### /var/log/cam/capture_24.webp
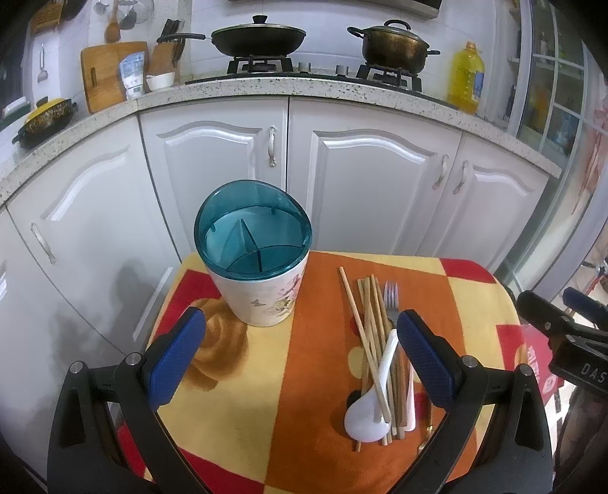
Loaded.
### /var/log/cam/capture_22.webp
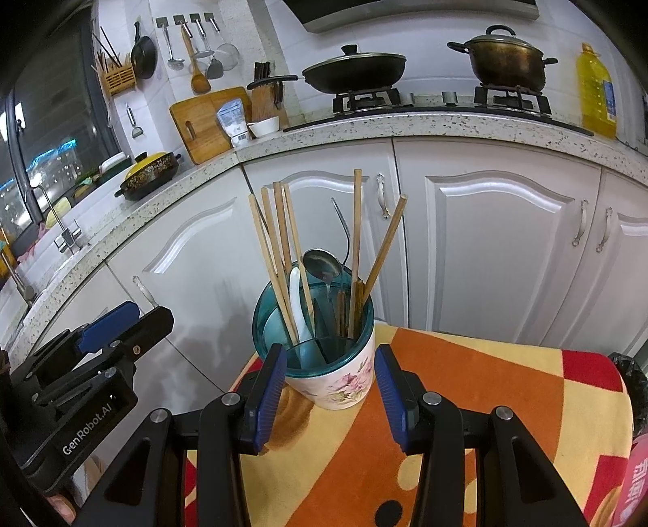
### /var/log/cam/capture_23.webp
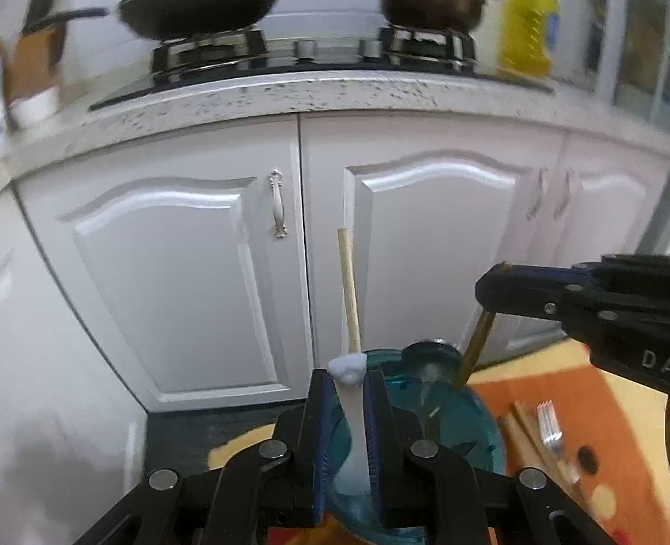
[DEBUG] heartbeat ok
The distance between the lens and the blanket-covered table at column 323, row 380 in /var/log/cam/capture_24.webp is two hundred thirty-eight millimetres.
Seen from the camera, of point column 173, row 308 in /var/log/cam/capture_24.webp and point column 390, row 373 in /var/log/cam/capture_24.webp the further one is point column 173, row 308 in /var/log/cam/capture_24.webp.
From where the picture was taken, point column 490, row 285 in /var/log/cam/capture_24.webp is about three hundred forty-three millimetres away.
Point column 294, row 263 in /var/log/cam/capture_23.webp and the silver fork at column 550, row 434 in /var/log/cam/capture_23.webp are four hundred thirty-nine millimetres apart.
